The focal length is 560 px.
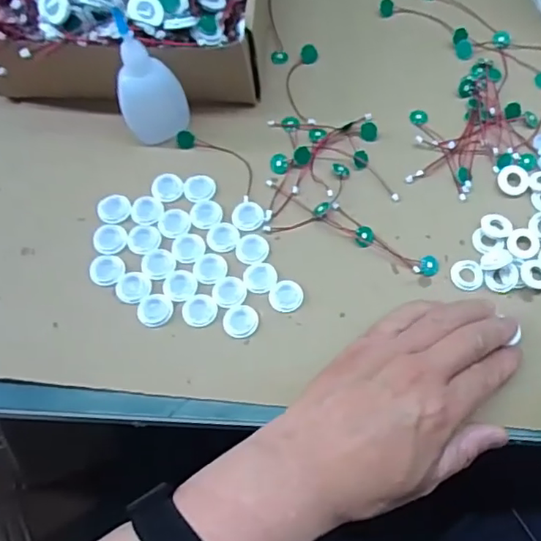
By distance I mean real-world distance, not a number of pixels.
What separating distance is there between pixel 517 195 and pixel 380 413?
215 mm

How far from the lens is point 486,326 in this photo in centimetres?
32.6

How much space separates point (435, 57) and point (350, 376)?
0.996 ft

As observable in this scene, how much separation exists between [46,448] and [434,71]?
27.02 inches

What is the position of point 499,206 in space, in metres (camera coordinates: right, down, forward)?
(0.173, -0.049, 0.407)

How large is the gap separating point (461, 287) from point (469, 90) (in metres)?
0.175

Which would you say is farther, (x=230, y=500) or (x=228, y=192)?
(x=228, y=192)

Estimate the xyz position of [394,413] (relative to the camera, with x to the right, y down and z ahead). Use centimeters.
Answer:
(6.8, 7.8, 29.5)

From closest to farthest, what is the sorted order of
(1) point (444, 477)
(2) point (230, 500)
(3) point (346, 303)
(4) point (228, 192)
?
(2) point (230, 500) < (1) point (444, 477) < (3) point (346, 303) < (4) point (228, 192)

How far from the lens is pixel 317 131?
1.487ft

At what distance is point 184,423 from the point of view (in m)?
0.373

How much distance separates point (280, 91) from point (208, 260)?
16.2cm

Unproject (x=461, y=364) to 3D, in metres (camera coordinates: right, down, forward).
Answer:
(0.112, 0.055, 0.314)

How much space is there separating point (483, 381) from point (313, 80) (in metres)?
0.290

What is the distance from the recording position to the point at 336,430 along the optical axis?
302 millimetres

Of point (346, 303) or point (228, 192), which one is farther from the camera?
point (228, 192)

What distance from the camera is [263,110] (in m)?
0.468

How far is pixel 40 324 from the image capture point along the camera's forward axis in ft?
1.318

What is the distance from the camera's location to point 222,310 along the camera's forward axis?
15.56 inches

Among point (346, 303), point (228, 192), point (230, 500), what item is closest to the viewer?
point (230, 500)

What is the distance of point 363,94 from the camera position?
0.471 metres

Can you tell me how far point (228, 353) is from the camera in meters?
0.387
